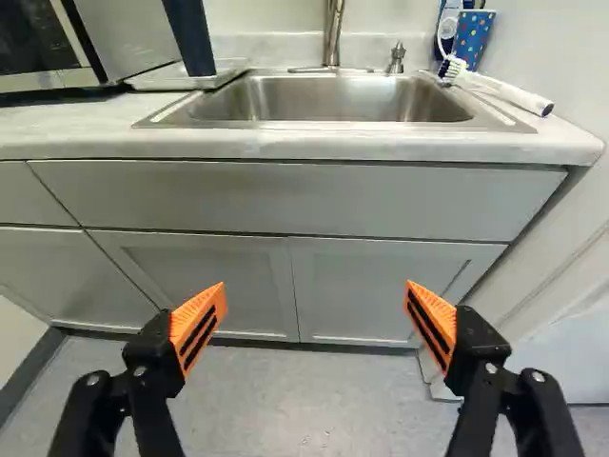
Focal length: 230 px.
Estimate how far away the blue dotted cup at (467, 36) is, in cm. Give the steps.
Physical size ≈ 9.1 cm
Opposite edges: (456, 34), (488, 42)
Size in the image = √((488 − 456)² + (42 − 34)²) = 33 px
Depth = focal length × physical size ÷ size in the image = 230 × 9.1 ÷ 33 = 63.4 cm
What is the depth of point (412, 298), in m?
0.166
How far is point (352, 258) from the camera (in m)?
0.509
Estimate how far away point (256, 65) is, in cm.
75.7
